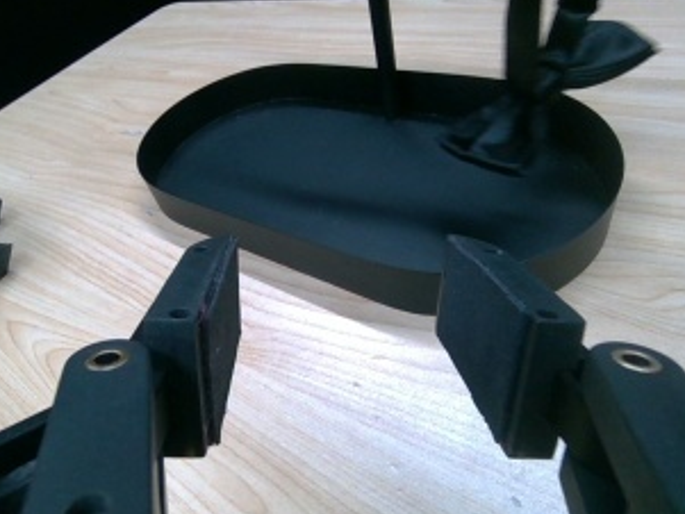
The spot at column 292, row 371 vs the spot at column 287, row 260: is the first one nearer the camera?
yes
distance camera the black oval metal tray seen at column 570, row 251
The camera is 0.207 m from the black oval metal tray seen at column 570, row 251.
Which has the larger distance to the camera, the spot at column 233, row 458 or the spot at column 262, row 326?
Looks like the spot at column 262, row 326.
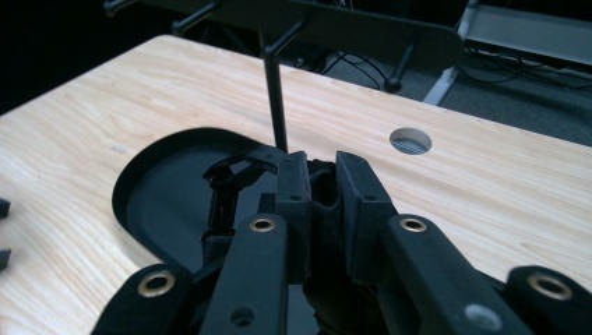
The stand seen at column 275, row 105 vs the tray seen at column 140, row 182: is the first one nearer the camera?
yes
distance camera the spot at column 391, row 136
The camera is 0.382 m from the spot at column 391, row 136.
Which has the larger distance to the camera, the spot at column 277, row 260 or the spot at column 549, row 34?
Looks like the spot at column 549, row 34.
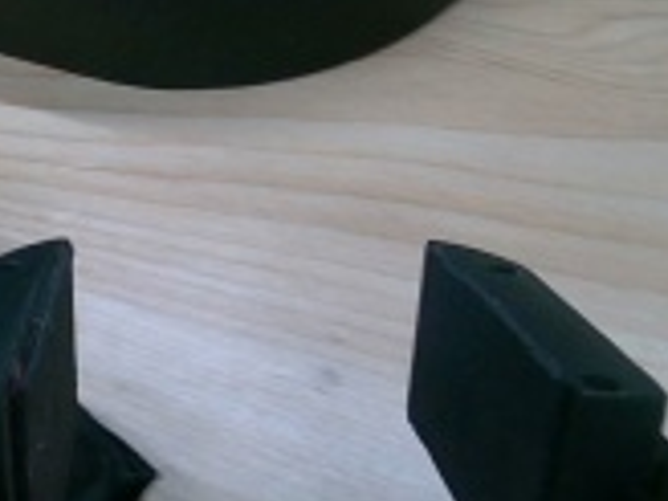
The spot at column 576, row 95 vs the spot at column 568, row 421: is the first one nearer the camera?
no
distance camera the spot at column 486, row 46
The camera is 0.212 m from the spot at column 486, row 46.
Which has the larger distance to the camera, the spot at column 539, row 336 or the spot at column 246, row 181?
Looks like the spot at column 246, row 181.
